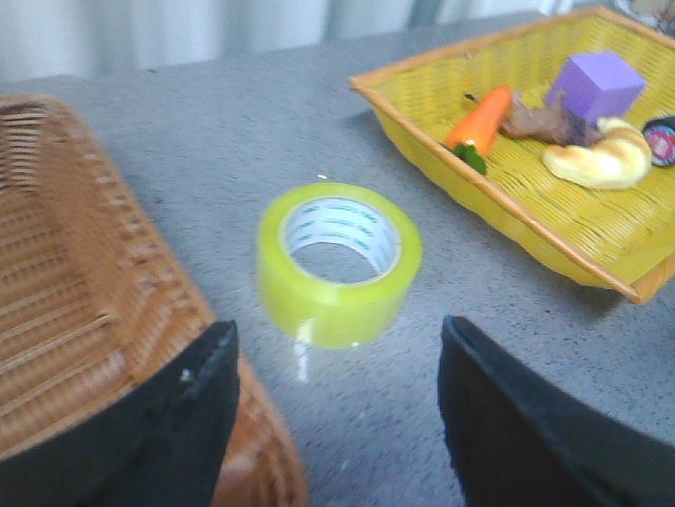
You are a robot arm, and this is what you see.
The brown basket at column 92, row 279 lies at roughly 0.32 m from the camera.
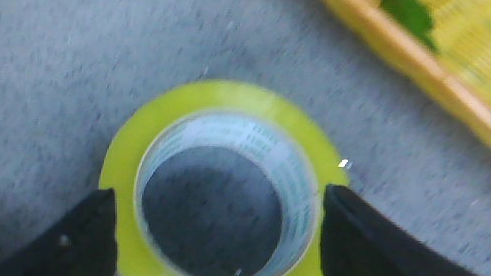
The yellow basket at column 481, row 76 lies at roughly 0.30 m from the camera.
